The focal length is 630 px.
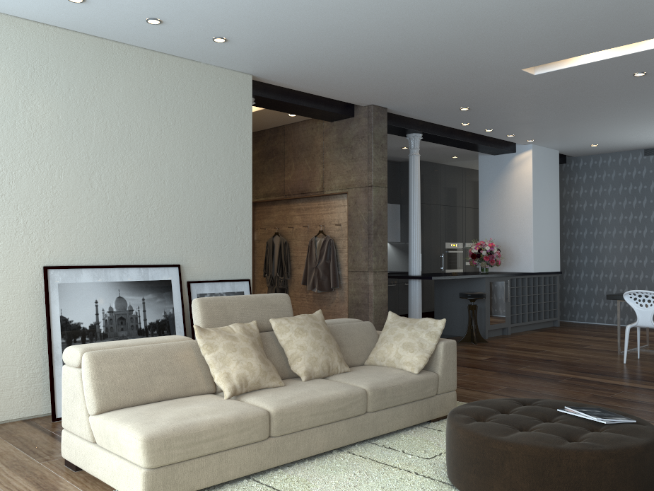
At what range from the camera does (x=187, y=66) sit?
564cm

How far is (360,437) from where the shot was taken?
395cm

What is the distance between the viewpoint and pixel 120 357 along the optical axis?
3.49 meters

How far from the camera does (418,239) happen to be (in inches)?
342

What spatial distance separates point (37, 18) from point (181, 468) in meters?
3.53

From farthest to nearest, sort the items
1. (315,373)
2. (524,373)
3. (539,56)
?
(524,373) → (539,56) → (315,373)

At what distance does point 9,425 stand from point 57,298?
960 millimetres

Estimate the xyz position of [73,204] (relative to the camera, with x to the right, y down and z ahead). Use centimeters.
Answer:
(-200, -32, 489)

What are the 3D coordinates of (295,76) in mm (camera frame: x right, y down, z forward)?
(-311, -1682, 6235)

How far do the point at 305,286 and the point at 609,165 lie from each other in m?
6.19

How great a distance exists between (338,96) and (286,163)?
5.61 feet

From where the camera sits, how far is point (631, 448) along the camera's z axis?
9.37 feet

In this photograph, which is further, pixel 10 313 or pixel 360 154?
pixel 360 154

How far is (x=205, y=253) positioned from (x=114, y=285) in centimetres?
94

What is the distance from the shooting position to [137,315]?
517 cm

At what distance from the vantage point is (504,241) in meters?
10.5

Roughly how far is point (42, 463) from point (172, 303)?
1959 millimetres

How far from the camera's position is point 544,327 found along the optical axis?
416 inches

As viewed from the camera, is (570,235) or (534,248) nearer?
(534,248)

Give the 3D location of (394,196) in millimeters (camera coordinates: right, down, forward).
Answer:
(1282, -930, 11887)

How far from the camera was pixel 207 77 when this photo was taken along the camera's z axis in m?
5.79

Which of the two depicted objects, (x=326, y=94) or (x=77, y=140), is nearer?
(x=77, y=140)

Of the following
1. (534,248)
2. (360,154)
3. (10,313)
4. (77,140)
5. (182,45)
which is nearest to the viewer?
(10,313)
